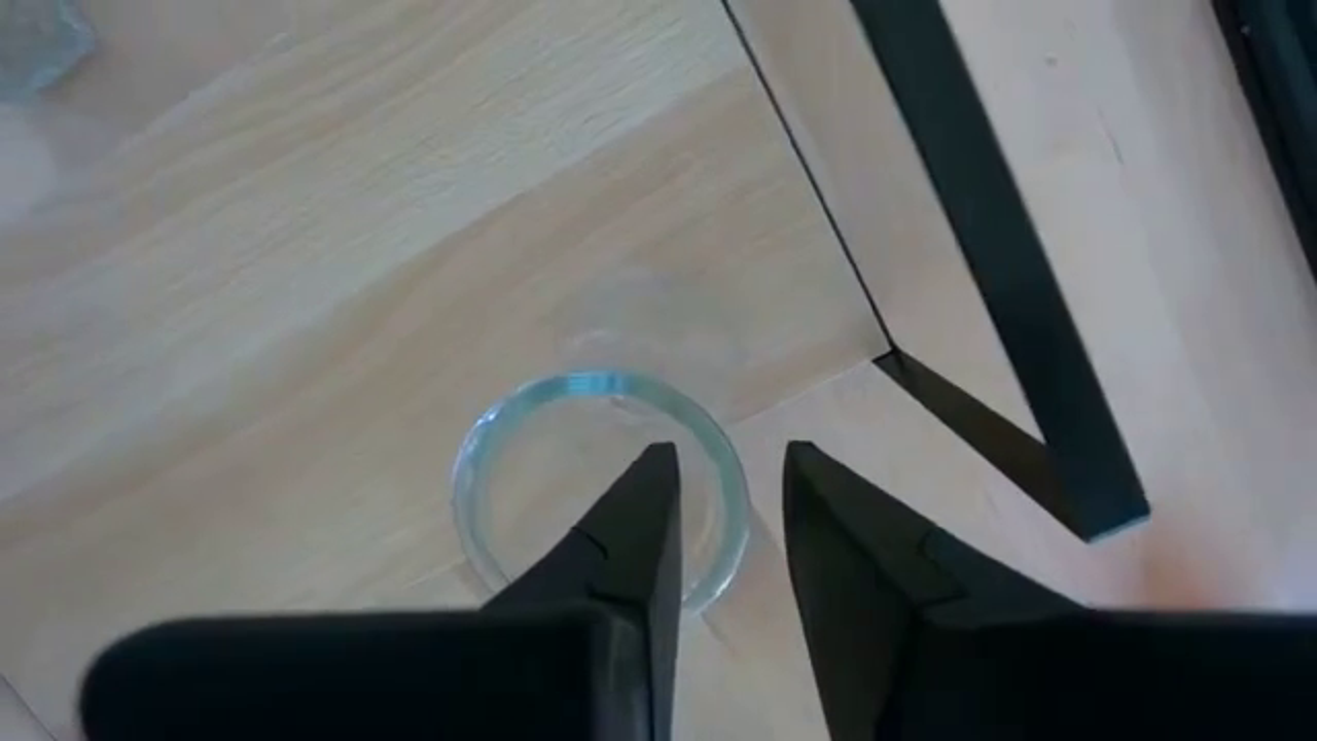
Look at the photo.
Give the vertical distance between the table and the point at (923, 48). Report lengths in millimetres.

139 millimeters

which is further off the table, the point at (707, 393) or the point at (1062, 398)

the point at (1062, 398)

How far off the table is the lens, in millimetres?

240 millimeters

